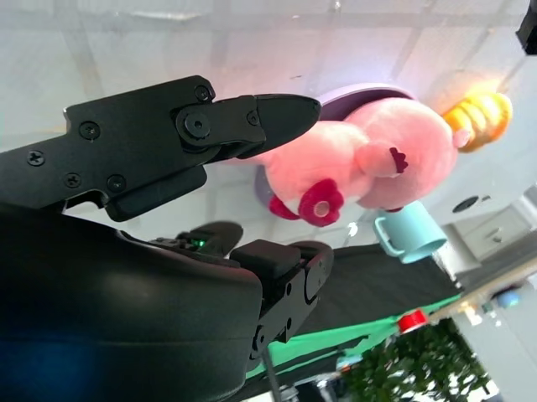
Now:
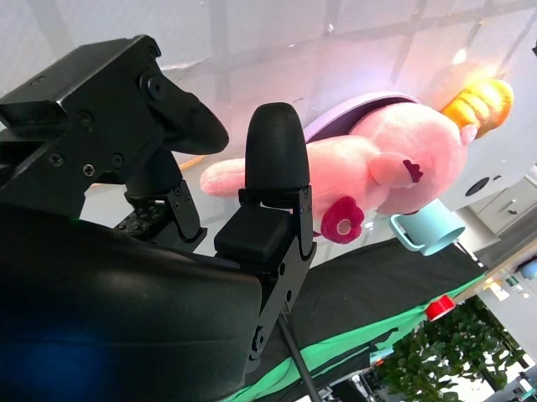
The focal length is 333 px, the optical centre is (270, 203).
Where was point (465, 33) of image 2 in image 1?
[473, 39]
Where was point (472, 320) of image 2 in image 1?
[443, 342]
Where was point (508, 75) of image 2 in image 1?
[510, 92]
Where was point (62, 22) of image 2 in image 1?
out of view
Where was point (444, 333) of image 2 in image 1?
[414, 351]
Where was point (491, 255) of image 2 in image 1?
[470, 279]
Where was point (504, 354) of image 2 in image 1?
[469, 378]
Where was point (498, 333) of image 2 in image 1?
[466, 358]
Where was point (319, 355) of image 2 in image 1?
[286, 351]
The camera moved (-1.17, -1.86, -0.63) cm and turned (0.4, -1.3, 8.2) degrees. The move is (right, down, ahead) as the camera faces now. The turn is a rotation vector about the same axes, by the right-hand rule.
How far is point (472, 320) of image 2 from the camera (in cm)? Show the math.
Match in image 1: (443, 342)
Lens distortion: small
Without the rotation = (443, 342) rotated by (-0.4, 1.3, -8.2) degrees = (472, 319)
Disparity in y = 319 - 320 = -1 px, too small to triangulate
Depth ≈ 363.2 cm
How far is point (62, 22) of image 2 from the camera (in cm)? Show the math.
Match in image 1: out of view, so can't triangulate
Depth ≈ 17.3 cm
